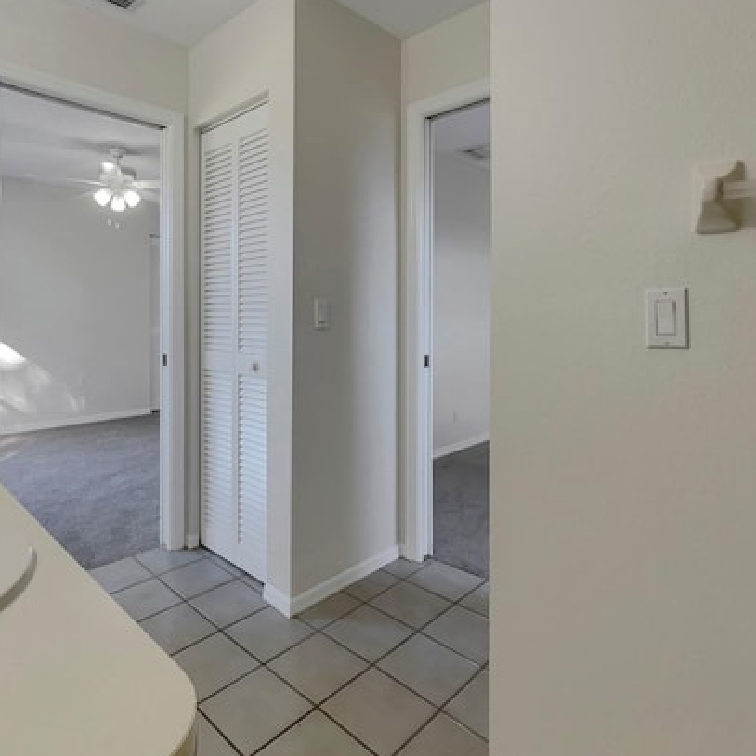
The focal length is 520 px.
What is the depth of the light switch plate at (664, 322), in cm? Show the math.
Edge pixels: (667, 288), (667, 349)
True span ≈ 11.5 cm
Span in the image = 349 - 288 = 61 px
Depth = focal length · true span / span in the image = 520 · 11.5 / 61 = 98.0 cm
